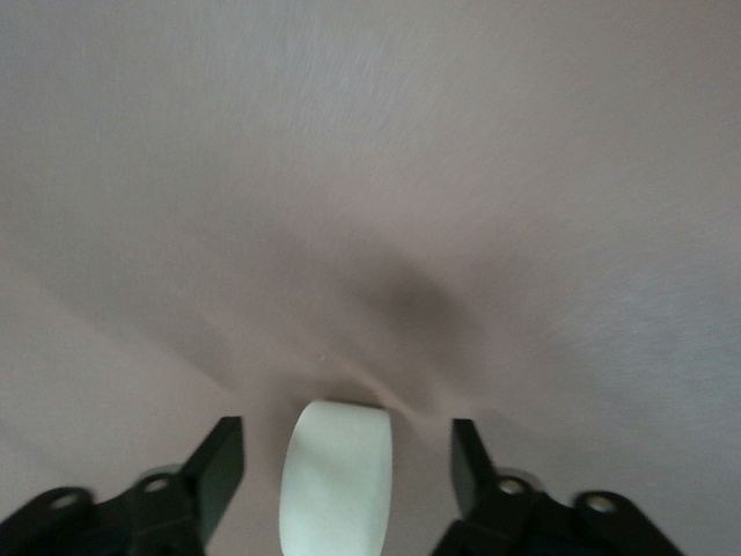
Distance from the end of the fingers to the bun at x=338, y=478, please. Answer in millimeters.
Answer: 19 mm
